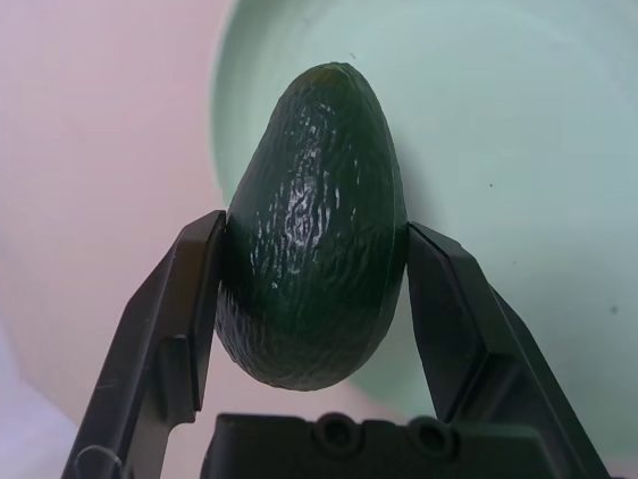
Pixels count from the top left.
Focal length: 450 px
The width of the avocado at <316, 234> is 4.6 cm.
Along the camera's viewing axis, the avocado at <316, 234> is 10.1 cm out.
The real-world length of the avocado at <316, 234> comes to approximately 8.6 cm.
